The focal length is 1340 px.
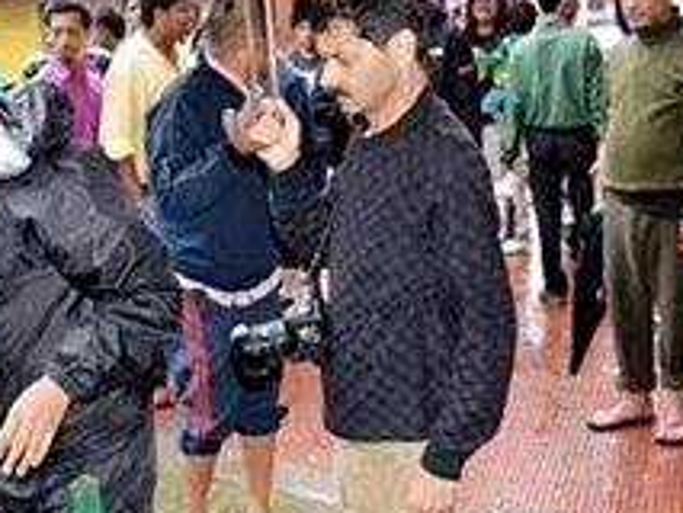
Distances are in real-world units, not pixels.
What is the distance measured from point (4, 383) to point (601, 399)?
3635 mm

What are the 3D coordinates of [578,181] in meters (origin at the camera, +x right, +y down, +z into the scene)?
(1.19, -0.38, 7.28)

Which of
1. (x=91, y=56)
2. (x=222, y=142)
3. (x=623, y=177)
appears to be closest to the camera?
(x=222, y=142)

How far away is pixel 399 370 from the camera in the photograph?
281cm

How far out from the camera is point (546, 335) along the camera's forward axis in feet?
23.2

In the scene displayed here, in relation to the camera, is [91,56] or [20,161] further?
[91,56]

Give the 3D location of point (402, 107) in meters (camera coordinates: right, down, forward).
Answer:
(0.12, -0.30, 2.81)

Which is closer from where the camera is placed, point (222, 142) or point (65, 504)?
point (65, 504)

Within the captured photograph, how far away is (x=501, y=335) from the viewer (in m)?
2.71

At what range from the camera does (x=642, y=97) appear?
5.06 metres

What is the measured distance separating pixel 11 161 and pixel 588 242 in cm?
323

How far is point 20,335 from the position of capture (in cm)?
280

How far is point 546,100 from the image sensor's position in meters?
7.15

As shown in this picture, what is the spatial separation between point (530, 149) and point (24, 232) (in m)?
4.88

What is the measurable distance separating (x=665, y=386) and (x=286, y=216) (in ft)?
8.68

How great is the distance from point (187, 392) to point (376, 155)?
1797 mm

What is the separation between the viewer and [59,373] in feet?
8.80

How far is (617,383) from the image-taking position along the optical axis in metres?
6.00

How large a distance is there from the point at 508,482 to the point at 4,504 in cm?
258

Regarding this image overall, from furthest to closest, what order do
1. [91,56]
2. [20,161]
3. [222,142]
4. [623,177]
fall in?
[91,56], [623,177], [222,142], [20,161]

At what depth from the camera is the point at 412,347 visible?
2.81 m

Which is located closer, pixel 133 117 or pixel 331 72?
pixel 331 72

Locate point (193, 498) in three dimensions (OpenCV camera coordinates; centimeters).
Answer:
(-49, 81, 445)
